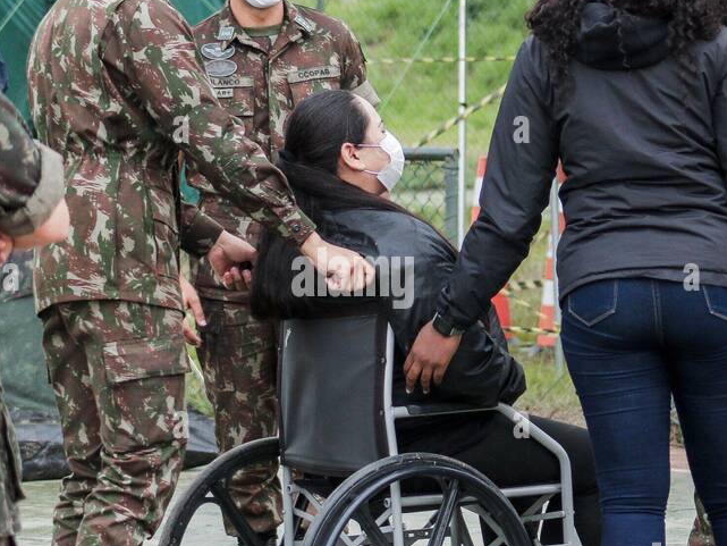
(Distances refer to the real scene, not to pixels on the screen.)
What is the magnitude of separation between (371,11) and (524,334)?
1771cm

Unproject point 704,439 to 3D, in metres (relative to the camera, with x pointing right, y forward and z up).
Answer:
(0.73, 8.65, -0.36)

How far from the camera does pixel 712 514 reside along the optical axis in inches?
345

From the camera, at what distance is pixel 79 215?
913cm

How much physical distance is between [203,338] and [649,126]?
3690 mm

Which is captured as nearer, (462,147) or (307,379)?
(307,379)

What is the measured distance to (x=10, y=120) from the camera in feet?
20.2

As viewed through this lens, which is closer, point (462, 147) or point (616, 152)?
point (616, 152)

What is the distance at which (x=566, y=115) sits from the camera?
8.51 metres

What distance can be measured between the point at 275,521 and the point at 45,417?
301 inches

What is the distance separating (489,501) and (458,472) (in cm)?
17

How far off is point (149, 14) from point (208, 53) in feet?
10.2

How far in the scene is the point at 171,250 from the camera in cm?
934

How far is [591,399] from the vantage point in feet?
28.2

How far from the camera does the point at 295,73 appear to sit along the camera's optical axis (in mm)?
12142

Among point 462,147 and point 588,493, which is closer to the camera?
point 588,493

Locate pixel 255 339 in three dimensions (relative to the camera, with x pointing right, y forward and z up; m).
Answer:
(-0.31, 11.56, -0.19)

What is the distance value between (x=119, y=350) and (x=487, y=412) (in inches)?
36.4

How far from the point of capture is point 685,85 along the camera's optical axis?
8.38m

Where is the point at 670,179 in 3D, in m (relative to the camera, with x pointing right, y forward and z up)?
(0.64, 8.36, 0.19)

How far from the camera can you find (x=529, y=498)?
962cm
